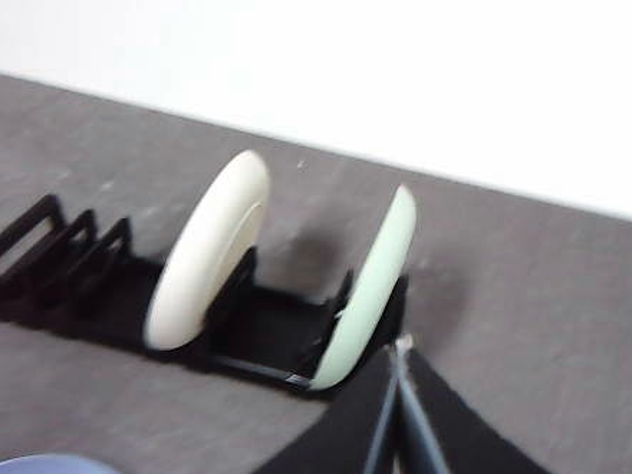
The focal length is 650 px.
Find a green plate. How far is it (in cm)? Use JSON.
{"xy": [368, 286], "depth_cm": 49.4}
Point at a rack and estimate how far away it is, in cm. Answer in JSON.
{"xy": [102, 277], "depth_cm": 66.8}
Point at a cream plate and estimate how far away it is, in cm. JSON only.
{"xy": [210, 247], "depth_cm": 51.8}
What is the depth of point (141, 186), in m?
0.827
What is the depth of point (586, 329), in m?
0.711
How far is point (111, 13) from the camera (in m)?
0.910
